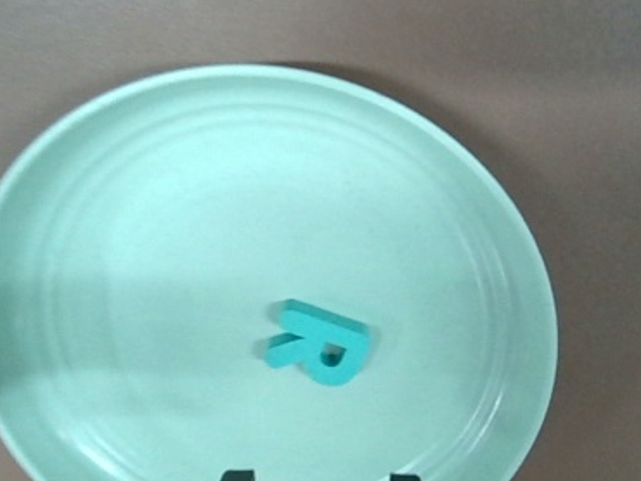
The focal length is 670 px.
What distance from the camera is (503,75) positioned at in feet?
0.71

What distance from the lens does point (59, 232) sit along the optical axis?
236 mm

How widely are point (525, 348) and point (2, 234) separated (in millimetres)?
178

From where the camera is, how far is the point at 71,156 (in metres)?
0.22

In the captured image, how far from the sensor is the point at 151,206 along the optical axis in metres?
0.23

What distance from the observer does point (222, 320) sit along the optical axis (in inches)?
9.79

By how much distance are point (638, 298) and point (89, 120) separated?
0.20 metres

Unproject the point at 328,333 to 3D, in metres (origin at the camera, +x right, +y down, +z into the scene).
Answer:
(0.003, 0.033, 0.238)

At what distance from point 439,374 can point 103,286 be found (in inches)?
5.02

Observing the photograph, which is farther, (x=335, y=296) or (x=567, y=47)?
(x=335, y=296)

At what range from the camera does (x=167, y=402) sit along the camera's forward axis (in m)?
0.26

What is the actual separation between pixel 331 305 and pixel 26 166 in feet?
0.36

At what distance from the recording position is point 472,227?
0.22 metres

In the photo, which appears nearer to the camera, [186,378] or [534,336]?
[534,336]

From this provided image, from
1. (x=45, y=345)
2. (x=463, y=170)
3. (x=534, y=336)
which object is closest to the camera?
(x=463, y=170)

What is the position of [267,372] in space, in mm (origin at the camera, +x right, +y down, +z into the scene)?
(-20, 51, 255)

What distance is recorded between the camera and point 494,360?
23.9 cm

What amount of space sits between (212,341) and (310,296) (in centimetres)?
4.2

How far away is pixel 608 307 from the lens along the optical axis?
241 millimetres

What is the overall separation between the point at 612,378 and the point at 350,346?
10.4 cm

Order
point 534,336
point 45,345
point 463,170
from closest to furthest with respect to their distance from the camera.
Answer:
1. point 463,170
2. point 534,336
3. point 45,345

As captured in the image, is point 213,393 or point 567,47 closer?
point 567,47

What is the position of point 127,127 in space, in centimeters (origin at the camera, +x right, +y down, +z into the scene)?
(-6.0, -3.5, 21.7)
